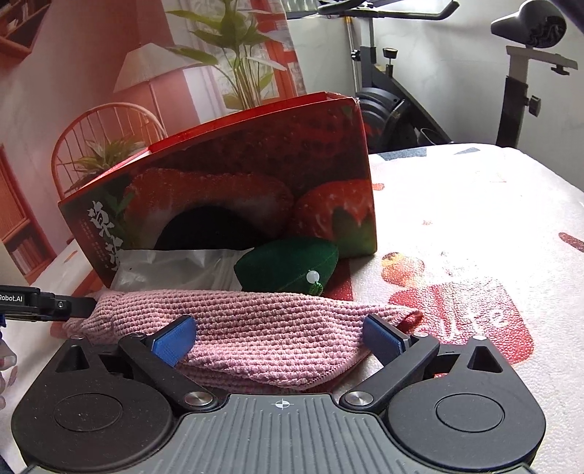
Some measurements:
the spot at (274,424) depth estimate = 4.9 cm
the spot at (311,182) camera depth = 19.1 cm
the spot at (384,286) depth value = 19.3 cm
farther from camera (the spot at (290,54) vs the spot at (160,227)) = The spot at (290,54)
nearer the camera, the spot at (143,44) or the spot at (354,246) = The spot at (354,246)
